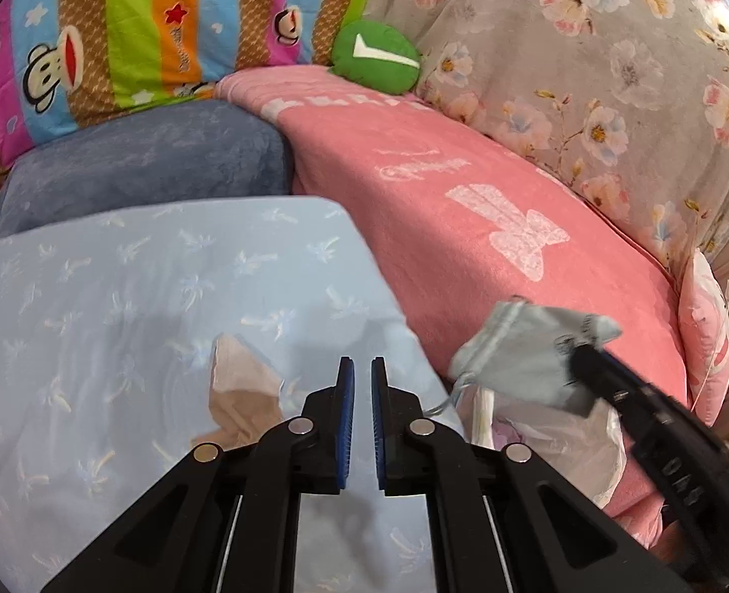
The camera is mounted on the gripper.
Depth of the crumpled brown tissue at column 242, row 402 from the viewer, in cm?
22.2 cm
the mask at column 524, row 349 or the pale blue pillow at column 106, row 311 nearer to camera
the mask
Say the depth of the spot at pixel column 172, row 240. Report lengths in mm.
335 mm
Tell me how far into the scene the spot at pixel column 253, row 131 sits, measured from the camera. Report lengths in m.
0.620 m
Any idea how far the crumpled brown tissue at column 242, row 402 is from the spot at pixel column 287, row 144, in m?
0.630 m
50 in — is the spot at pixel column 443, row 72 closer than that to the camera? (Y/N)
Y
